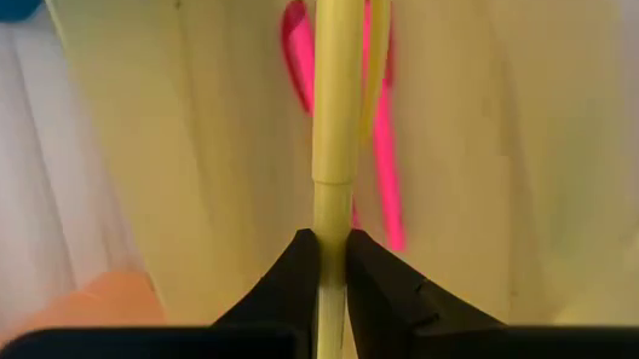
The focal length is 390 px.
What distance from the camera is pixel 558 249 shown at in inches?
8.58

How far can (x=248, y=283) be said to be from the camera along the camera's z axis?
0.23 m

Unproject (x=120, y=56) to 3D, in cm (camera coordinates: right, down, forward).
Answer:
(-10.5, -6.5, 20.1)

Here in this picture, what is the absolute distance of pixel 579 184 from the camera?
0.21 m

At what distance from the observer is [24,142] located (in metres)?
0.21

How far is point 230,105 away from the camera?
20.6 centimetres

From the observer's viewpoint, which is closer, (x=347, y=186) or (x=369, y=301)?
(x=369, y=301)

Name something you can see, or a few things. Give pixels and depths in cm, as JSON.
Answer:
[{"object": "yellow marker", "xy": [330, 120], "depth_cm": 9.5}]

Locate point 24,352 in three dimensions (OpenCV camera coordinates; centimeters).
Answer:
(-2.6, 1.5, 3.3)

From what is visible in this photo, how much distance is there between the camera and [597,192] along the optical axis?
212 mm

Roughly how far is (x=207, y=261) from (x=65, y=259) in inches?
3.55

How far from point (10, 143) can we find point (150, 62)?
99 millimetres

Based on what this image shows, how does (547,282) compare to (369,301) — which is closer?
(369,301)

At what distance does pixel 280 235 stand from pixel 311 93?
8.0cm

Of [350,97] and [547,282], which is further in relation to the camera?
[547,282]

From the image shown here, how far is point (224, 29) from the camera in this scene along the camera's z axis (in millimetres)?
199

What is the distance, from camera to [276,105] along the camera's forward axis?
20.6 centimetres

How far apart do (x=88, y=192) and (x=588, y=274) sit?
0.934ft
